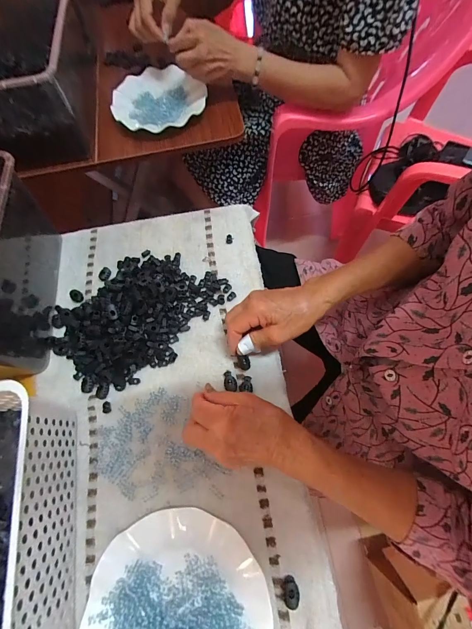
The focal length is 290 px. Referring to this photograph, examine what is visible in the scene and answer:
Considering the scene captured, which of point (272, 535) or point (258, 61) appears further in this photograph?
point (258, 61)

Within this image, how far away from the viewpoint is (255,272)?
17.93 inches

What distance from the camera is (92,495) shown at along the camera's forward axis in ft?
1.14

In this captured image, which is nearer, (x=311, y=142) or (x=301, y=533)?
(x=301, y=533)

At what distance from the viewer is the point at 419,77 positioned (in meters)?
0.58

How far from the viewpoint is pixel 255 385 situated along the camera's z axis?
1.269 ft

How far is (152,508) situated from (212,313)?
25.6 cm

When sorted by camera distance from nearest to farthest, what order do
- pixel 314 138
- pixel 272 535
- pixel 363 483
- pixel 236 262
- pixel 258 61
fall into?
pixel 363 483 < pixel 272 535 < pixel 236 262 < pixel 258 61 < pixel 314 138

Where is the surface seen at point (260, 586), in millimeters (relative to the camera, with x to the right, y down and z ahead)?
(24, 273, 288)

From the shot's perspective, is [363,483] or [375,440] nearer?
[363,483]

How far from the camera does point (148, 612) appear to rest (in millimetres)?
289

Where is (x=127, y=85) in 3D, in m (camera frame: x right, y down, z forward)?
(-0.219, -0.463, 0.578)

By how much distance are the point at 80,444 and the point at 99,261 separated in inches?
10.90

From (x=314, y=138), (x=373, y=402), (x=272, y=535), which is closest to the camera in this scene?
(x=272, y=535)

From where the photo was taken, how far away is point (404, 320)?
1.060ft

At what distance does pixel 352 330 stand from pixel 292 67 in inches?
18.96

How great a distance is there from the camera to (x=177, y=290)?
0.43 metres

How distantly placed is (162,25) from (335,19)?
308mm

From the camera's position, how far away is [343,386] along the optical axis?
0.42 m

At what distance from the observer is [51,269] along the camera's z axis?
47.5cm

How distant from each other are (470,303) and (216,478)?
32.4cm

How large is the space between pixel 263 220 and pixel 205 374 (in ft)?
1.95

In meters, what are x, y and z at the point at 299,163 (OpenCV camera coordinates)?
(0.159, -0.381, 0.724)
